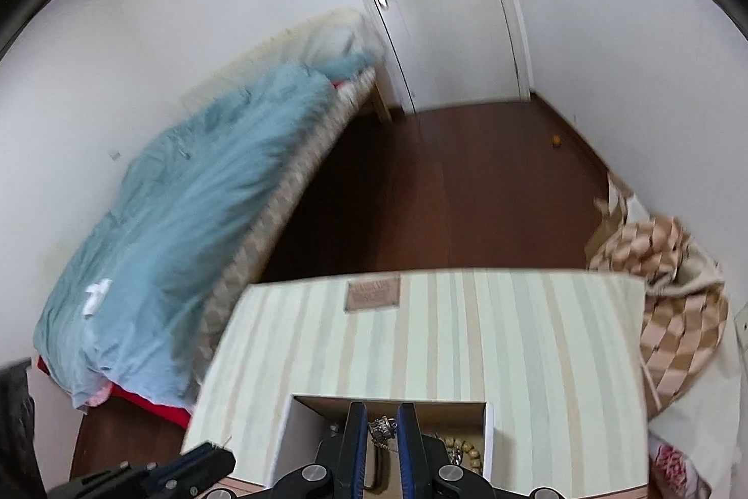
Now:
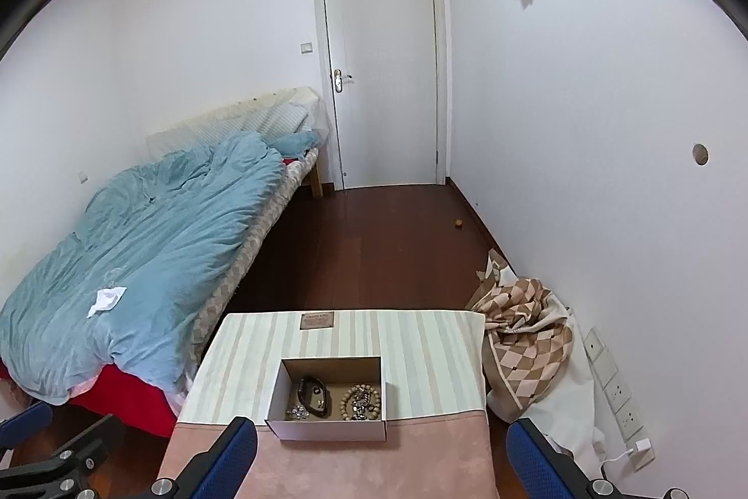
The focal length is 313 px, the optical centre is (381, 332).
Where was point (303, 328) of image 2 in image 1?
[349, 308]
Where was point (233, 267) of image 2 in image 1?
[262, 216]
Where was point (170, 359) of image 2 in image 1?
[167, 370]
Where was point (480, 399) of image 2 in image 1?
[645, 460]
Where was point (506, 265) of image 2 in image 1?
[631, 194]
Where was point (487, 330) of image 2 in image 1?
hidden
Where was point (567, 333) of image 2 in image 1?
[723, 306]
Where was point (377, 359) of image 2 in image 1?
[477, 404]
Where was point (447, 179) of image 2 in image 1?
[532, 94]
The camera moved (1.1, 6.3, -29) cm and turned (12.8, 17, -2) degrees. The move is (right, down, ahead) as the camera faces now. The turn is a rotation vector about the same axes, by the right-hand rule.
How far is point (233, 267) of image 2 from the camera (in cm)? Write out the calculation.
Match in image 1: (262, 216)
Lens distortion: too large to triangulate
Estimated depth ~ 86.8 cm
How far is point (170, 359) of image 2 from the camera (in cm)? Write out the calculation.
Match in image 1: (167, 370)
Lens distortion: too large to triangulate
Estimated depth ~ 55.9 cm
